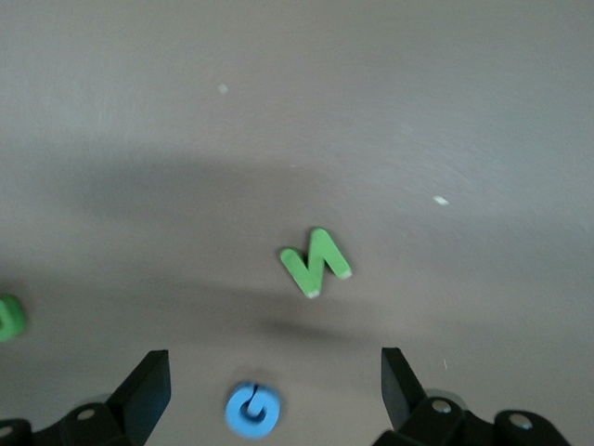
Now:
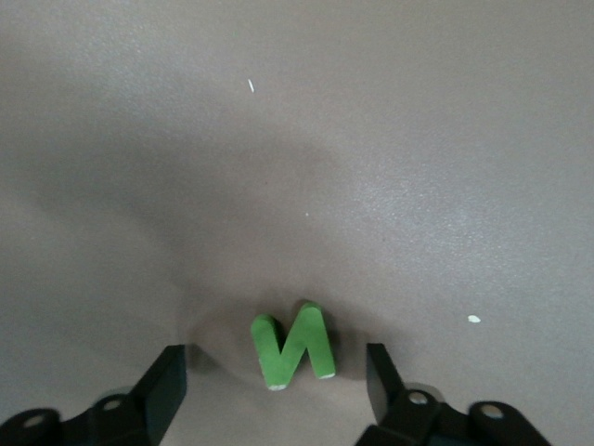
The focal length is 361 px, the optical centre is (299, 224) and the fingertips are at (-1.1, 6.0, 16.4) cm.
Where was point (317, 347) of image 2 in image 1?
[332, 256]
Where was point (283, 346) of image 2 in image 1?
[308, 264]
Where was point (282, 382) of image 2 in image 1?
[315, 289]
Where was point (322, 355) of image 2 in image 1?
[337, 260]
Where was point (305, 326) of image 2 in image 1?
[319, 244]
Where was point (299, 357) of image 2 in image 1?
[321, 268]
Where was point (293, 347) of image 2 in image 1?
[315, 262]
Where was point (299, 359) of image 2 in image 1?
[322, 269]
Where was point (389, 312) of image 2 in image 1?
[376, 216]
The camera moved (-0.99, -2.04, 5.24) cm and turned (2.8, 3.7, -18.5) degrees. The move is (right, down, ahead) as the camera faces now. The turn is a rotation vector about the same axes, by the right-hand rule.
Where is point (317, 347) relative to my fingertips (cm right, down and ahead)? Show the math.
Match in image 1: (332, 256)
Lens distortion: small
With the camera's turn undone = (332, 256) rotated by (-2.8, -3.7, 18.5) degrees = (294, 279)
Parallax in y = 279 - 347 = -68 px
Pixels from centre = 279 - 224 = 55 px
Depth = (focal length * move down - pixels from centre * move ahead) / parallax = (361 * (-2.04) - 55 * 5.24) / (-68) = (-736.44 - 288.2) / (-68) = -1024.64 / (-68) = 15.1 cm
Right of the camera = (x - centre x) * depth / focal length = (317 - 299) * 15.1 / 361 = 0.8 cm
Down from the camera = (y - centre y) * depth / focal length = (347 - 224) * 15.1 / 361 = 5.1 cm
Offset = (right, down, depth) - fingertips = (0.8, 5.1, 15.1) - (-1.1, 6.0, 16.4) = (1.9, -0.9, -1.3) cm
Between the fingers? yes
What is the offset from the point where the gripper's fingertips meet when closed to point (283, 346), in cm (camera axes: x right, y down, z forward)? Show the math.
Match in image 1: (308, 264)
Lens distortion: small
With the camera's turn undone = (308, 264) rotated by (-2.8, -3.7, 18.5) degrees = (269, 279)
Parallax in y = 279 - 346 = -67 px
Pixels from centre = 279 - 224 = 55 px
Depth = (focal length * move down - pixels from centre * move ahead) / parallax = (361 * (-2.04) - 55 * 5.24) / (-67) = (-736.44 - 288.2) / (-67) = -1024.64 / (-67) = 15.3 cm
Right of the camera = (x - centre x) * depth / focal length = (283 - 299) * 15.3 / 361 = -0.7 cm
Down from the camera = (y - centre y) * depth / focal length = (346 - 224) * 15.3 / 361 = 5.2 cm
Offset = (right, down, depth) - fingertips = (-0.7, 5.2, 15.3) - (-1.1, 6.0, 16.4) = (0.4, -0.8, -1.1) cm
Between the fingers? yes
